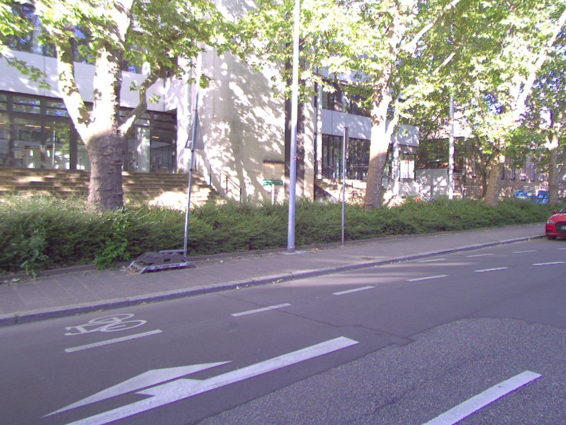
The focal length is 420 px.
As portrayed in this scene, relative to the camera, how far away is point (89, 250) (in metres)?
7.85

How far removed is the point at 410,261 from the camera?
400 inches

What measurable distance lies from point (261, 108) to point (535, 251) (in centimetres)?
1281

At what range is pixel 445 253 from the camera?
1139 cm

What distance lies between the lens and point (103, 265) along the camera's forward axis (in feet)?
25.6

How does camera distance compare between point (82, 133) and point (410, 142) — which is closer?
point (82, 133)

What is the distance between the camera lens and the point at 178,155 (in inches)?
810

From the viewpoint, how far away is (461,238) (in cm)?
1412

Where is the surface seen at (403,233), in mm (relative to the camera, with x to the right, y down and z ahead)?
(4015, 649, 14180)

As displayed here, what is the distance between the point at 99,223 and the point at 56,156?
16.7 metres

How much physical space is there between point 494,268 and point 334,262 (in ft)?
10.9

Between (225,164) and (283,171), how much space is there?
3.24 m

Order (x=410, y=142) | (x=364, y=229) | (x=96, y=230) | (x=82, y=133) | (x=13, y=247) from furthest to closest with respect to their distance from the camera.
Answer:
(x=410, y=142) → (x=364, y=229) → (x=82, y=133) → (x=96, y=230) → (x=13, y=247)

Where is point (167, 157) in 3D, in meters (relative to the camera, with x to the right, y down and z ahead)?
(-6.68, -3.08, 24.40)

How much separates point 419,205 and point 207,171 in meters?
9.25

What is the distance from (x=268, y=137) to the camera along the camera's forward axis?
20309 mm

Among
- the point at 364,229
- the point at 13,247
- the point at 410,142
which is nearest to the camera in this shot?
the point at 13,247

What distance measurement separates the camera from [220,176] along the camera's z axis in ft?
62.4

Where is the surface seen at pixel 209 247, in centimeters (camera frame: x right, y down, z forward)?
(-164, 74, 953)

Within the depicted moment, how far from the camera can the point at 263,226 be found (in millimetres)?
10558

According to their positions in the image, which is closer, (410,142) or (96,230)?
(96,230)

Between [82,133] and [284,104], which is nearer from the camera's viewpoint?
[82,133]

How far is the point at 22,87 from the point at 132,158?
551cm
